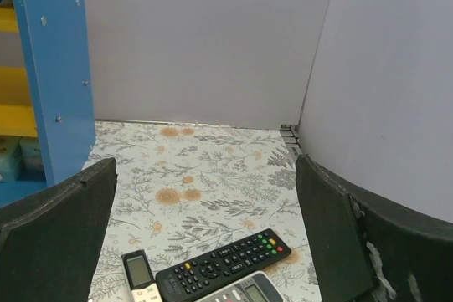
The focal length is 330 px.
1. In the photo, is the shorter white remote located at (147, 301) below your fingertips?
yes
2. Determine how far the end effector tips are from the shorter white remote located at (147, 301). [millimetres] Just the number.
275
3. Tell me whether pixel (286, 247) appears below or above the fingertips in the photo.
below
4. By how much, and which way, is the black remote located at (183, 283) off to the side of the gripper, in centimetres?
2.7 to the left
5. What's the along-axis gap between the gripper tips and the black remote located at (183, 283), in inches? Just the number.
0.8
